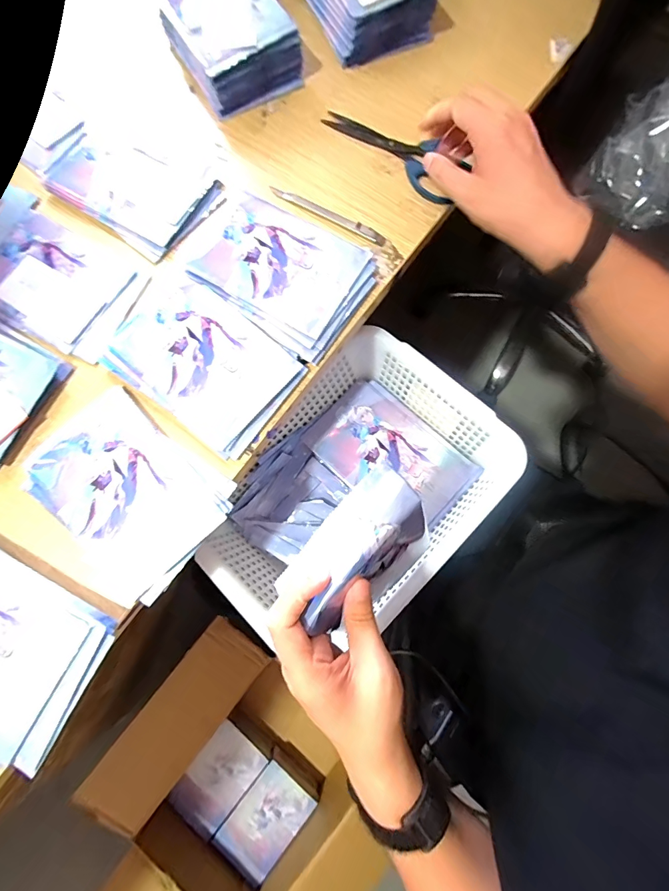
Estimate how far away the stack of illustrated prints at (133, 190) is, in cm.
47.3
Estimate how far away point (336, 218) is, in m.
0.451
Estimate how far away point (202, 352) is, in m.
0.402
